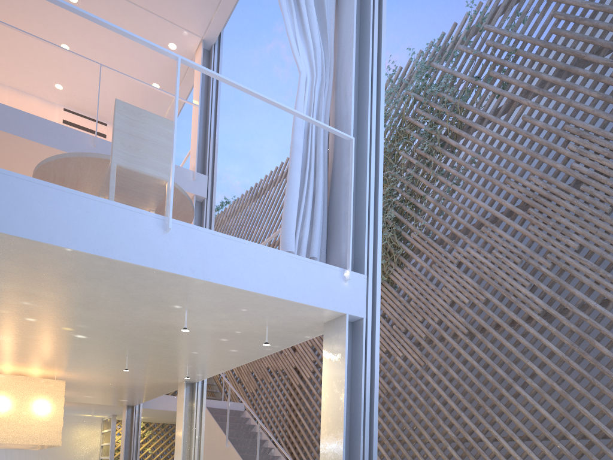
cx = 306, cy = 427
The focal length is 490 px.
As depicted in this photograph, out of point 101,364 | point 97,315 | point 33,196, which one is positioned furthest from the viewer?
point 101,364

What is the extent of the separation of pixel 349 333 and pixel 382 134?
804mm

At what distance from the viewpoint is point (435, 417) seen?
3638 mm

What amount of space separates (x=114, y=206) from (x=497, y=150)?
3.03 m

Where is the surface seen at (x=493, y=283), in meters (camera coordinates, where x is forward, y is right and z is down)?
(3.34, 1.27, -0.98)

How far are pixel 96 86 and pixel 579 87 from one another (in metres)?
3.63

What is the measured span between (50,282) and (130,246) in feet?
1.19

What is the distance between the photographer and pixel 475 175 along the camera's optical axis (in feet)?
17.0

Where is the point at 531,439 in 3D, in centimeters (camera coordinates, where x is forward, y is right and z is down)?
(306, 140, 7)

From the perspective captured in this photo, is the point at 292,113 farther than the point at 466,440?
No

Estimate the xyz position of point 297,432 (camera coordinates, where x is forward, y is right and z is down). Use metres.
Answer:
(4.98, -0.09, 0.04)

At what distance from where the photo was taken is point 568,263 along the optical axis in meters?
3.02

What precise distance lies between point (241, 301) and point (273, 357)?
12.2ft

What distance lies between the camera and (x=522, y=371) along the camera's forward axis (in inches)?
124

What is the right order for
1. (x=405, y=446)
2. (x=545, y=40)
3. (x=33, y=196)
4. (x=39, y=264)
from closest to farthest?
(x=33, y=196) < (x=39, y=264) < (x=545, y=40) < (x=405, y=446)

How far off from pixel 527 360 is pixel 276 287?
2.10 meters

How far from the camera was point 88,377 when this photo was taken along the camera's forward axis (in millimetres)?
3369

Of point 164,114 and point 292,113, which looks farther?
point 164,114

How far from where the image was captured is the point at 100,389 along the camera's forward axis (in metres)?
3.92

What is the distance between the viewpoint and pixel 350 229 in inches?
70.5

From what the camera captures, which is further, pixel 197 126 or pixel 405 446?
pixel 405 446

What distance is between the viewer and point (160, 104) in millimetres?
4238

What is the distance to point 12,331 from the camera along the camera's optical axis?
2199 millimetres
